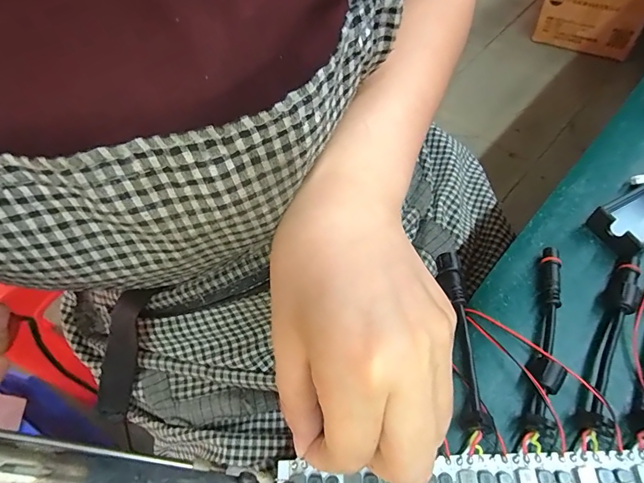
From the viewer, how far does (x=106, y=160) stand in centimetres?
12.8

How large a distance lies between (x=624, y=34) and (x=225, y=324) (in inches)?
61.22

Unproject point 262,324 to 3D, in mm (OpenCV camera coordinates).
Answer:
(-44, 62, 300)

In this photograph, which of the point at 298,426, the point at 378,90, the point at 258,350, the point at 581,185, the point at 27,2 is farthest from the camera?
the point at 258,350

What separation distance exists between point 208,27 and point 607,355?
0.728 ft

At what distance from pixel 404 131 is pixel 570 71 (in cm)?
144.5

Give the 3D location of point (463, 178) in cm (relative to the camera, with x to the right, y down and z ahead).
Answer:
(13.9, -6.1, 38.5)

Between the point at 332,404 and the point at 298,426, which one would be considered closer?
the point at 332,404

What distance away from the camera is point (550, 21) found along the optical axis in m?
1.295

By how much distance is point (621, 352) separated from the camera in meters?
0.186

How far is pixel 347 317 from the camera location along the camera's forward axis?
12.8 cm

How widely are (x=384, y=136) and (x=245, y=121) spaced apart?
3.30 inches

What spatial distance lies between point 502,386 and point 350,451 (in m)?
0.094

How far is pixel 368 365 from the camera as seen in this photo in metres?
0.120

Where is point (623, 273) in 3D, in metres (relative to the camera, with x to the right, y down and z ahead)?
(0.157, 0.017, 0.199)

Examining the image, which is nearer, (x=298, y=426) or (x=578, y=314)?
(x=298, y=426)

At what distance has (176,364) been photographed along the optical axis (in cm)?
31.0

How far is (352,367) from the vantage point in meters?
0.121

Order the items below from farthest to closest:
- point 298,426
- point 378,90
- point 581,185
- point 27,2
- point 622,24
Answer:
point 622,24 → point 581,185 → point 378,90 → point 298,426 → point 27,2

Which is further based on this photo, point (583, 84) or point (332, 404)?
point (583, 84)

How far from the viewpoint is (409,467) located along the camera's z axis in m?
0.133

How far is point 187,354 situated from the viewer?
307 mm

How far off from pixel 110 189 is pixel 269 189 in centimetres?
5.3
